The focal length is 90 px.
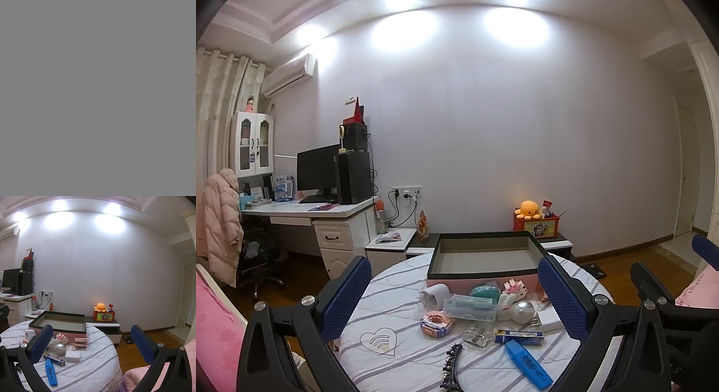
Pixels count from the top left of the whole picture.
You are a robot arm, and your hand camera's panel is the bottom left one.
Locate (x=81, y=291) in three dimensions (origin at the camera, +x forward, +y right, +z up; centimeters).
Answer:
(155.4, -27.0, 4.0)

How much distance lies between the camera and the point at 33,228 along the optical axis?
122.4 centimetres

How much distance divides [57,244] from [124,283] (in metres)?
1.42

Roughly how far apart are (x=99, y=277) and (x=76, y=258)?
0.52 metres

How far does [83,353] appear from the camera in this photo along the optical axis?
29.6cm

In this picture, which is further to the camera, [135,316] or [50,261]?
[135,316]

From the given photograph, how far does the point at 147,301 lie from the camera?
1803mm

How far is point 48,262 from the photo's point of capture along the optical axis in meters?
1.39

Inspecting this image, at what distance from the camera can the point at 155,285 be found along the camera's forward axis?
5.891 ft

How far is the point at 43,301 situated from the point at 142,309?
1.95m

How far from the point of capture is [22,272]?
3.400 ft

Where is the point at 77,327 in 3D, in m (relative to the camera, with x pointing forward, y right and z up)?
(0.503, -0.120, -0.197)

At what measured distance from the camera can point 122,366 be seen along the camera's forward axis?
2.926 ft

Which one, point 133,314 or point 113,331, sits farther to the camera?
point 133,314

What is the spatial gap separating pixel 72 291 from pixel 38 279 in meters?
0.66

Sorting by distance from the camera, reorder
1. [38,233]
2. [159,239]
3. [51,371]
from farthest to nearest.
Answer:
[159,239], [38,233], [51,371]

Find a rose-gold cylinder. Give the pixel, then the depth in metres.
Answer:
[81, 342], 0.330 metres

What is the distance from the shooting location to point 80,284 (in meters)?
1.53
